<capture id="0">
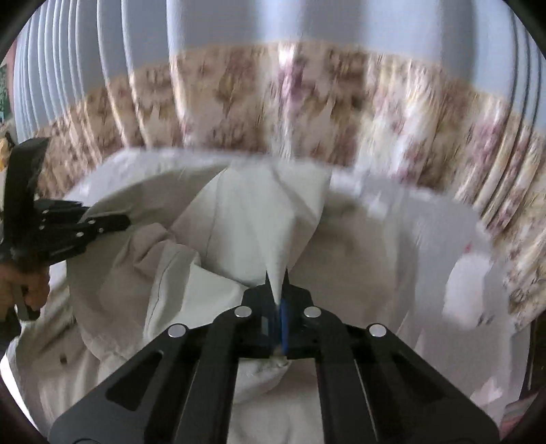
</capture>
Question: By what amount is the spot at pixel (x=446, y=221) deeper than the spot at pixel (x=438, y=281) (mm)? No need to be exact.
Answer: about 73 millimeters

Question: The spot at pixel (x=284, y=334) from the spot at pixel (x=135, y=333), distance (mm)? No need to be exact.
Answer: about 157 millimeters

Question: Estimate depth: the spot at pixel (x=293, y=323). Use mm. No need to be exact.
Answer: about 73 millimeters

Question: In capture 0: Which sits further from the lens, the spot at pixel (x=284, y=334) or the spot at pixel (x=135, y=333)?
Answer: the spot at pixel (x=135, y=333)

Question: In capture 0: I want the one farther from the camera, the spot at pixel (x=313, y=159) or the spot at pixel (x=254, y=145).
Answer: the spot at pixel (x=254, y=145)

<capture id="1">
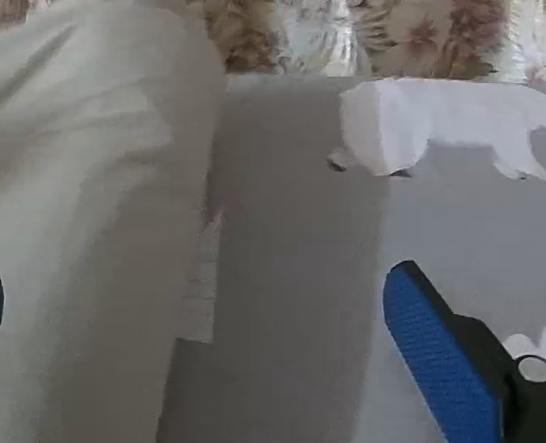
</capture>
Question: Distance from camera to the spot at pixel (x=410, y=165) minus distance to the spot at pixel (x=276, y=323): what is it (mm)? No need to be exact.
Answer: about 63 millimeters

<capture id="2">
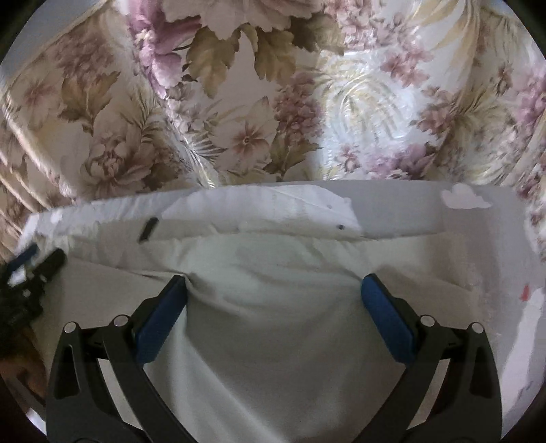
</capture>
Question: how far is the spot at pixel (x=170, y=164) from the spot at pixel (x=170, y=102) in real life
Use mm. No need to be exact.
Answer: about 191 millimeters

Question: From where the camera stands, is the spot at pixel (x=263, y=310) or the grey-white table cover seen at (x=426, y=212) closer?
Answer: the spot at pixel (x=263, y=310)

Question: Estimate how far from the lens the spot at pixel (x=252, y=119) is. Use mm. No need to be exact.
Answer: about 227 millimeters

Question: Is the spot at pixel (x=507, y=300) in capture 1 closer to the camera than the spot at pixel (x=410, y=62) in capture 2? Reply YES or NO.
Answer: NO

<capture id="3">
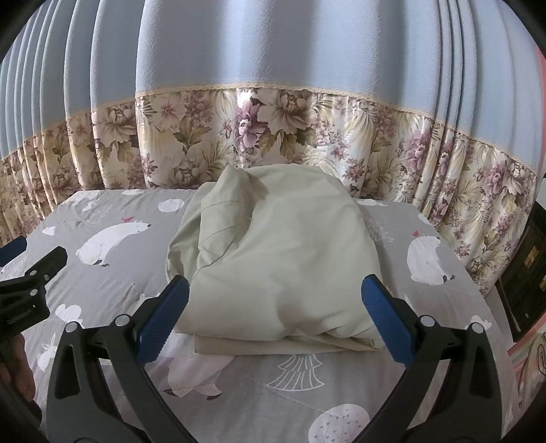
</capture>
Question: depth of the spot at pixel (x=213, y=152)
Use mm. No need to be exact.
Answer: about 560 millimeters

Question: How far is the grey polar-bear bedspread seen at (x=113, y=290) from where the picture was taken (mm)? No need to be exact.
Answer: about 222 millimeters

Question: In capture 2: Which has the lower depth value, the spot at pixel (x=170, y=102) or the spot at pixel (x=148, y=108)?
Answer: the spot at pixel (x=170, y=102)

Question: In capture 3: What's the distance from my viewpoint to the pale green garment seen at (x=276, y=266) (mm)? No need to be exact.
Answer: about 209 millimeters

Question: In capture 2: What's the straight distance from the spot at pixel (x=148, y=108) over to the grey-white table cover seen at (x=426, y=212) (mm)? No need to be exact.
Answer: about 361 millimeters

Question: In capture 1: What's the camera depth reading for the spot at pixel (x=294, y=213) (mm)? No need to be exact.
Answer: about 269 millimeters

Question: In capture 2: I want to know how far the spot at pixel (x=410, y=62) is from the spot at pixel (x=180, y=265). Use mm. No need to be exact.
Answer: about 263 millimeters

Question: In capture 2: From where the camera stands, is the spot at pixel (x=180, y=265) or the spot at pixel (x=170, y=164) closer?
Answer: the spot at pixel (x=180, y=265)

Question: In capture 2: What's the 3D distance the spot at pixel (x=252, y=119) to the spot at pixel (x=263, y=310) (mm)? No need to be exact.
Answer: about 205 millimeters

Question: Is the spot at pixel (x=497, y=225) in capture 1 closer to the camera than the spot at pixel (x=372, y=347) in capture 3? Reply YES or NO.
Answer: NO

